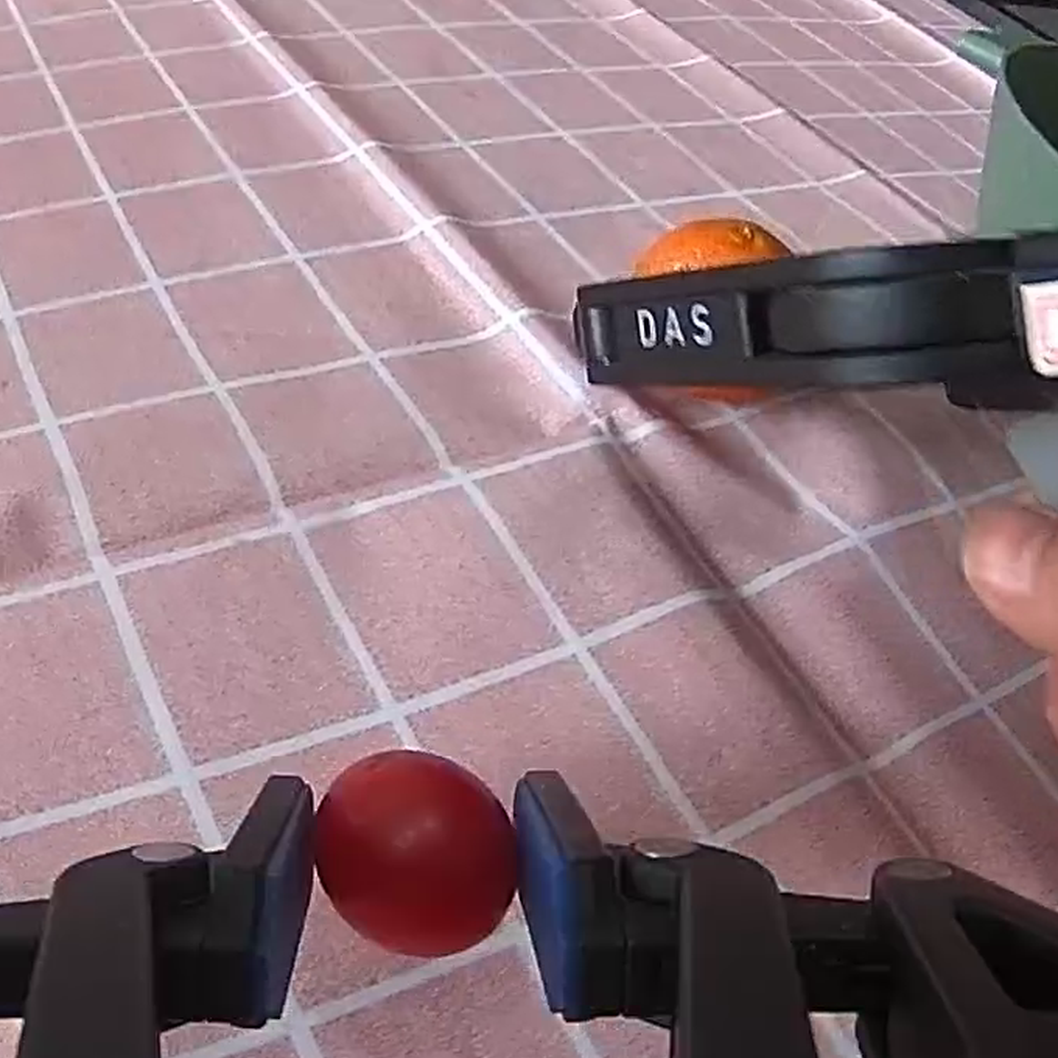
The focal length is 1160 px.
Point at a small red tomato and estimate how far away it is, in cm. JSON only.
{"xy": [413, 845], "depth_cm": 13.4}
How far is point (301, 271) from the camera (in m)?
0.30
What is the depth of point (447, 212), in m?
0.33
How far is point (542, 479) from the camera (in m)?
0.25
